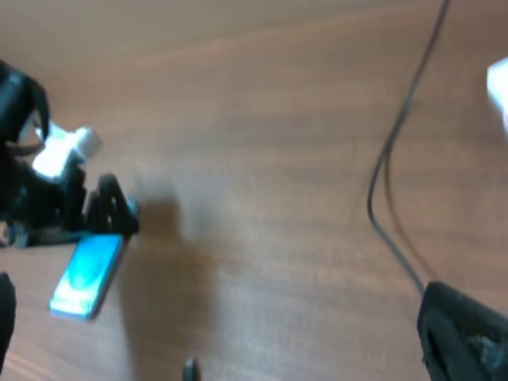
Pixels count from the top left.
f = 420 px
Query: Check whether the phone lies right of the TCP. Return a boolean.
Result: false
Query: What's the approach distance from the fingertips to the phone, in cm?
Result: approximately 28.1 centimeters
